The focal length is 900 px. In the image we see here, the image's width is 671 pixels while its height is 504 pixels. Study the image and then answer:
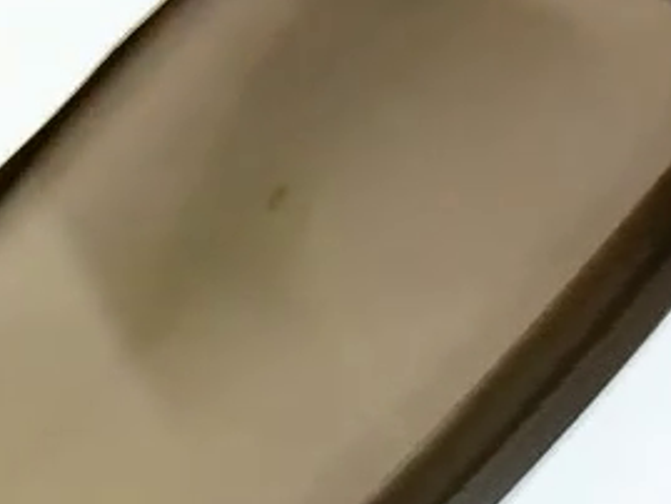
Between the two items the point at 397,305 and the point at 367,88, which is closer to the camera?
the point at 397,305

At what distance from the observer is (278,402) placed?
474 millimetres

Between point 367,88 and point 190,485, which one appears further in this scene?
point 367,88

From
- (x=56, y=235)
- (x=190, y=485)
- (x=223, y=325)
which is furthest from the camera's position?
(x=56, y=235)

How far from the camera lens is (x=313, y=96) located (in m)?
0.568

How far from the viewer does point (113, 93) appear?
0.670 meters

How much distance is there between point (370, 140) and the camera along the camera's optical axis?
0.531 metres

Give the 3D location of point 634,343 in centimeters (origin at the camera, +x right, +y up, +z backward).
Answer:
(13.7, -3.8, -39.6)

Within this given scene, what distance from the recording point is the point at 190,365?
51.3 centimetres

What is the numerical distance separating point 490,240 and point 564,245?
41 millimetres

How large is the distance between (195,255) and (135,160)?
4.32 inches

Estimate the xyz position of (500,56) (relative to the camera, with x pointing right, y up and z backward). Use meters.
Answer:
(0.098, 0.115, -0.518)

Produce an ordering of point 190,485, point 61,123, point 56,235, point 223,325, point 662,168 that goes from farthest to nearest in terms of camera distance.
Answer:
point 61,123 > point 56,235 > point 223,325 > point 190,485 > point 662,168

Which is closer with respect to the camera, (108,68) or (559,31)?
(559,31)

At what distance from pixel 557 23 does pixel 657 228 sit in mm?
162

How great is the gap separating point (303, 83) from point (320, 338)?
0.601 ft

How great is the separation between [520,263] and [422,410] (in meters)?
0.088

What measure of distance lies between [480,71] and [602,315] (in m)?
0.180

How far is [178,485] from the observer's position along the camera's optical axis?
0.477 metres

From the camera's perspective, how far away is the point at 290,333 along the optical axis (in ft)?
1.615

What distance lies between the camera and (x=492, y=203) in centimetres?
47.3

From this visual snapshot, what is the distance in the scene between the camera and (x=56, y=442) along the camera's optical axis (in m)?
0.534

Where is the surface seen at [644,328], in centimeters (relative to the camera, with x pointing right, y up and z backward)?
(14.2, -3.1, -39.7)
